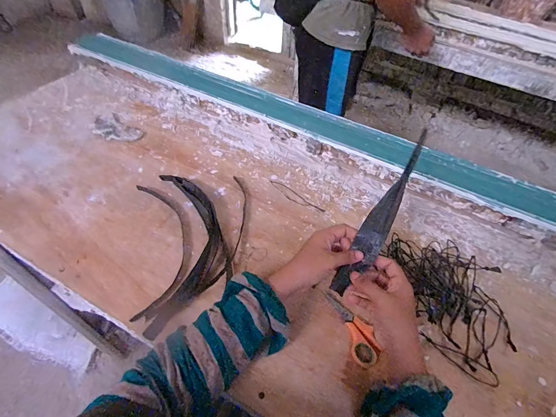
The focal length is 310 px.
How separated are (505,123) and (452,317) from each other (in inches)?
86.09

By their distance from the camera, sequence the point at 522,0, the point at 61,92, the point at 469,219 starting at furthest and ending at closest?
the point at 522,0
the point at 61,92
the point at 469,219

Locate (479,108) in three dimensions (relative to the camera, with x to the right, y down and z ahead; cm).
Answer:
(137.1, -67.9, 211.1)

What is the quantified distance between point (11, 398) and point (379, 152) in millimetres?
1373

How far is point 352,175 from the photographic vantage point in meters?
0.66

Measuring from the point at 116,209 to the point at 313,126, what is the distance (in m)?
0.43

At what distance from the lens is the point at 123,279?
48.0 centimetres

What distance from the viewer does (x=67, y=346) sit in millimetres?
1157

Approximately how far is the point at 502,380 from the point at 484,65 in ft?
3.82

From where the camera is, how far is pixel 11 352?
1.12m

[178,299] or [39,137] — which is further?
[39,137]

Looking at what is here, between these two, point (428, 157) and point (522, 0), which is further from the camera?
point (522, 0)

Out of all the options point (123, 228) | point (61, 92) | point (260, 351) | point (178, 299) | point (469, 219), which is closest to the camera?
point (260, 351)

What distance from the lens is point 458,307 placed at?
0.48m

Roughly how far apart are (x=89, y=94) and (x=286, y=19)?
639 millimetres

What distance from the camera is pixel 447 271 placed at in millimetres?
512

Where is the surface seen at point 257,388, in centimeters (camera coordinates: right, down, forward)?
(-2.6, 23.4, 40.2)

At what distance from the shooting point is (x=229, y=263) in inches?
19.88

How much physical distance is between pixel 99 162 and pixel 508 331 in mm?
782

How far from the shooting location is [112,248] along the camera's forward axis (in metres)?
0.51

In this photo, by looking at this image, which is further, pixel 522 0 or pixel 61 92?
pixel 522 0

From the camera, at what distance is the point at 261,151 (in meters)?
0.69

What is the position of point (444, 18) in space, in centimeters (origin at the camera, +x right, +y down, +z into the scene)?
(66.0, -75.0, 122.5)
